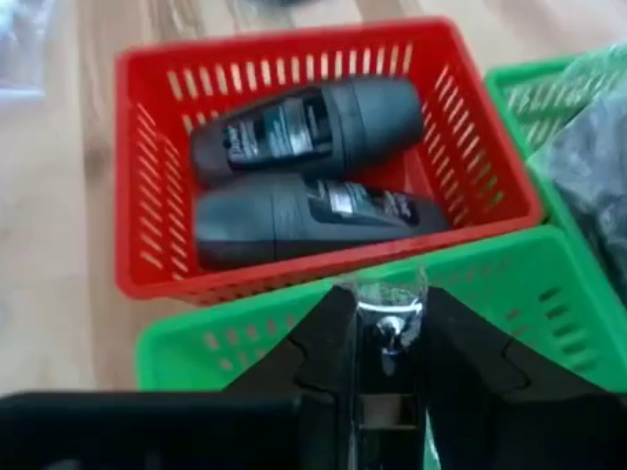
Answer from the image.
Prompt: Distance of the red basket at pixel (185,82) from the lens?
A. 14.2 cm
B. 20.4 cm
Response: B

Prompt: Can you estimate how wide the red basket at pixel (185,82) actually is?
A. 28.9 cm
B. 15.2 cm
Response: B

